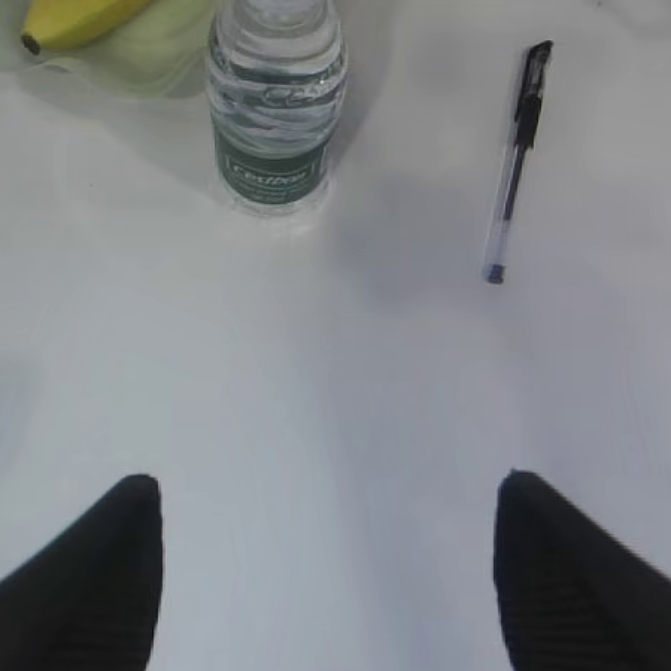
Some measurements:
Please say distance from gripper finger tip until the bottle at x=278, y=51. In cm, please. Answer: 20.2 cm.
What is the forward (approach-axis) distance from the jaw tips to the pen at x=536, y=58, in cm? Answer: About 35.6 cm, forward only.
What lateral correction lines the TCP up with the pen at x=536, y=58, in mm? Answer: About 122 mm right.
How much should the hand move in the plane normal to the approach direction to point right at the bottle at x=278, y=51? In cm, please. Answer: The gripper should go 1.8 cm left and 7.3 cm up.
